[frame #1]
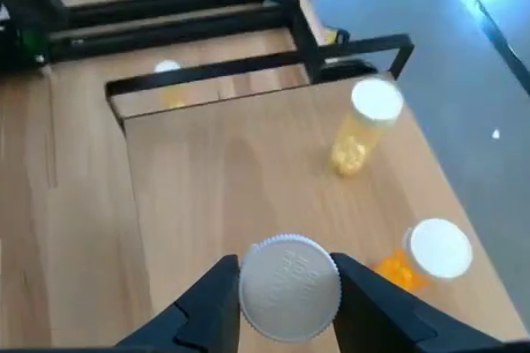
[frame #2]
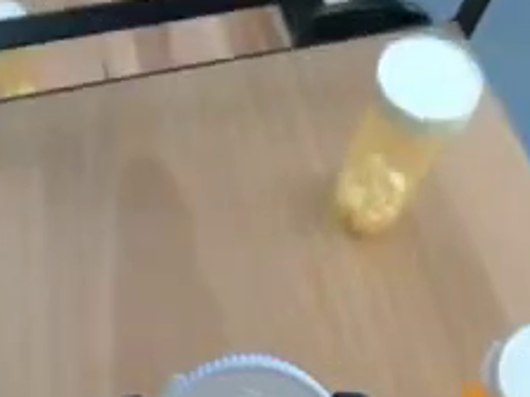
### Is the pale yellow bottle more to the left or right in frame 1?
Right

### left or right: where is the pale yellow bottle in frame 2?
Right

